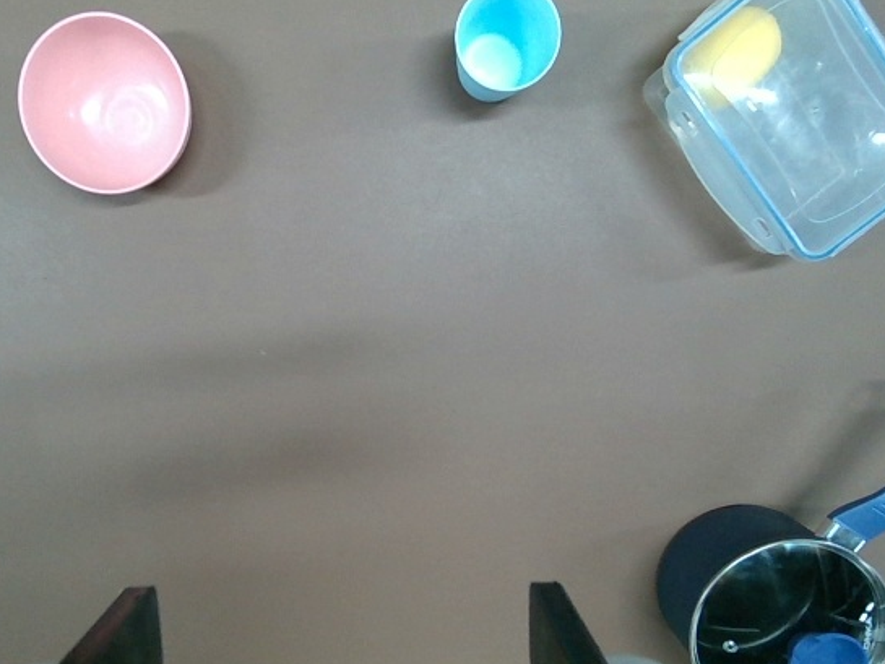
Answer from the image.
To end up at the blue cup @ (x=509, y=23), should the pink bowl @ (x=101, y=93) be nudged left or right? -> Right.
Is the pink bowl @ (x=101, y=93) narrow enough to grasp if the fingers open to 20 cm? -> Yes.
